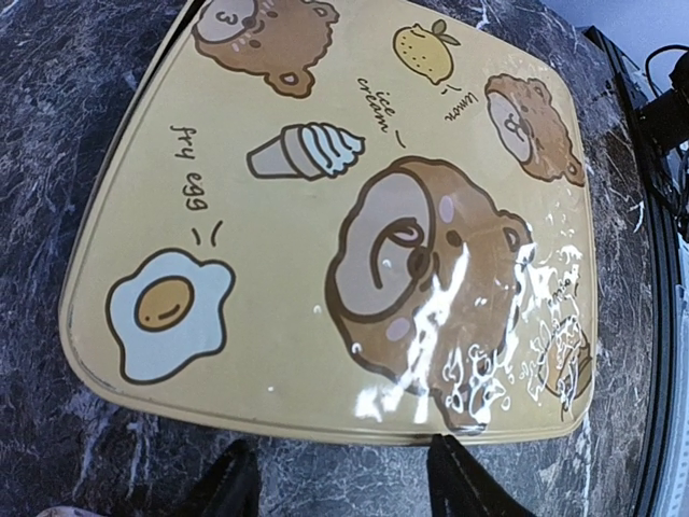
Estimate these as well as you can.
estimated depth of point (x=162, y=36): 17.5 centimeters.
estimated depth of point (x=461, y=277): 11.3 centimeters.
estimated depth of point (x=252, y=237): 9.3 centimeters.
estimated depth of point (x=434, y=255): 11.1 centimeters.
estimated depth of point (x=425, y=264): 10.9 centimeters.
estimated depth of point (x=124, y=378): 7.2 centimeters.
